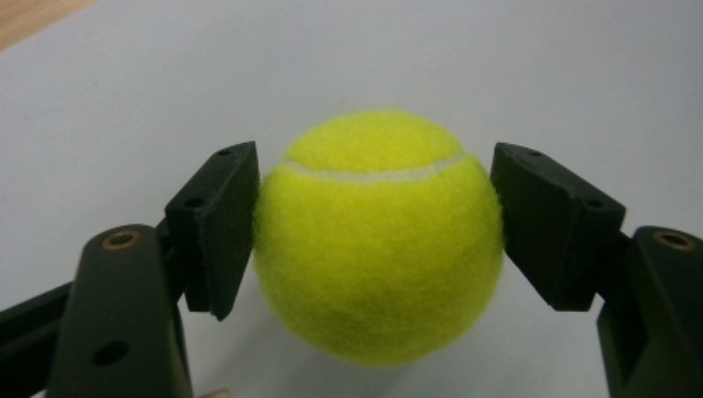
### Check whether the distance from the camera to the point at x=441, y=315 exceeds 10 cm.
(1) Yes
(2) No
(2) No

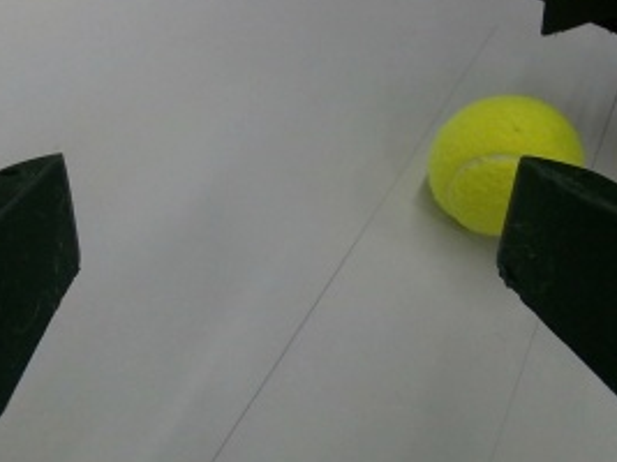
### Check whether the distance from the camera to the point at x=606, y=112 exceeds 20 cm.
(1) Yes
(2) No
(1) Yes

